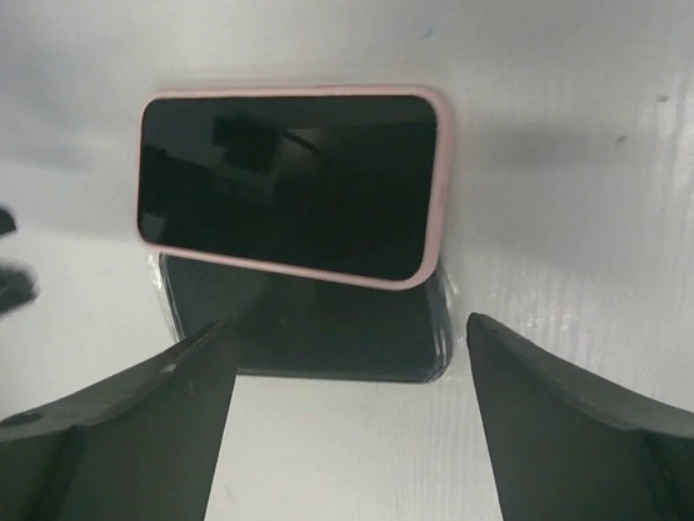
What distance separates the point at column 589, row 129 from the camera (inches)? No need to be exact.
It's 7 in away.

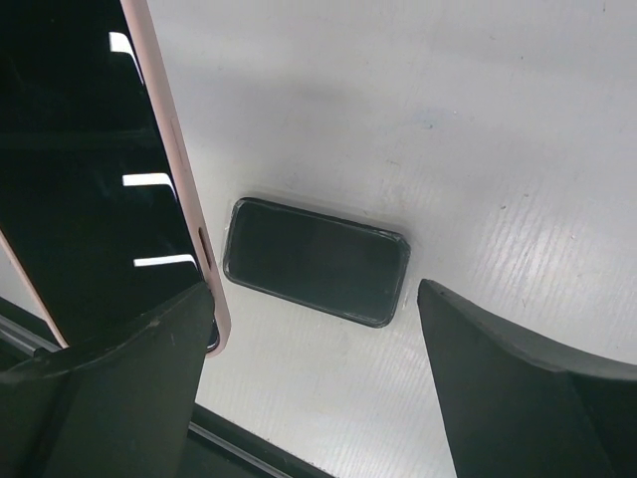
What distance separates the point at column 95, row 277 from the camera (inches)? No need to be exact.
It's 6 in away.

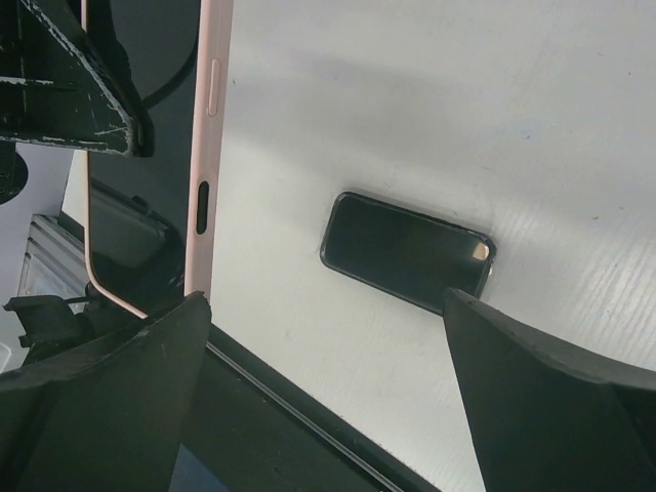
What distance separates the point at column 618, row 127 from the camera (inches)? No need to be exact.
It's 11 in away.

